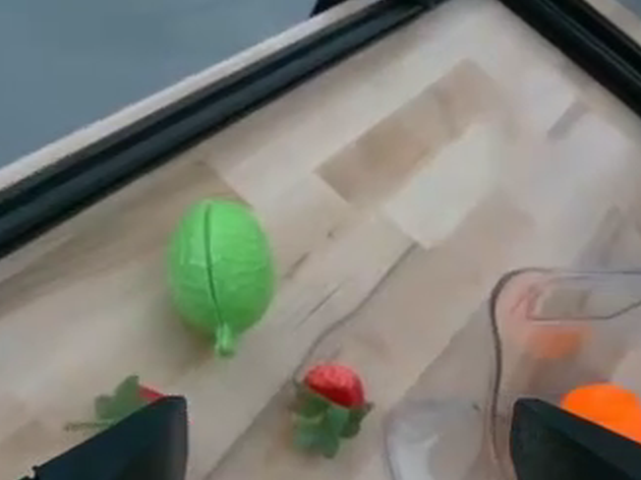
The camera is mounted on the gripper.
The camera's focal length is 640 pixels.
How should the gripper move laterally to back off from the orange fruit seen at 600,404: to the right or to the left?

left

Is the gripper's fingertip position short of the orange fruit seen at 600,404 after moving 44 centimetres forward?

no

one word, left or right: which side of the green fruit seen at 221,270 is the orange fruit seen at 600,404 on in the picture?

right

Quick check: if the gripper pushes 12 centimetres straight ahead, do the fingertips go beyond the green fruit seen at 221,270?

no

